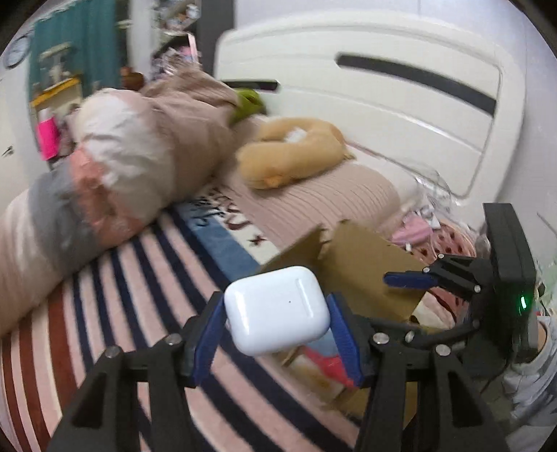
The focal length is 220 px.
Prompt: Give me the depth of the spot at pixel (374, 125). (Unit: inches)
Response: Estimated at 24.0 in.

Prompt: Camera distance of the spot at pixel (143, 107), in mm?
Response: About 379 mm.

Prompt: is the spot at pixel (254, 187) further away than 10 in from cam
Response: Yes

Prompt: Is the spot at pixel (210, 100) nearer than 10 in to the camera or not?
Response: No

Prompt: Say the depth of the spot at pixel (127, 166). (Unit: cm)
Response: I'd say 38.6 cm.

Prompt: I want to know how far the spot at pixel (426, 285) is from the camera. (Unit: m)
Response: It's roughly 0.184 m from the lens.

